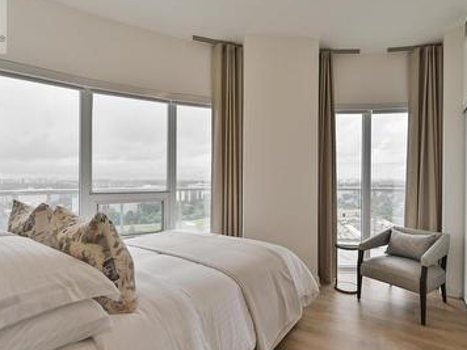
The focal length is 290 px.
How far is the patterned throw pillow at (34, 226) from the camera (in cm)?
153.3
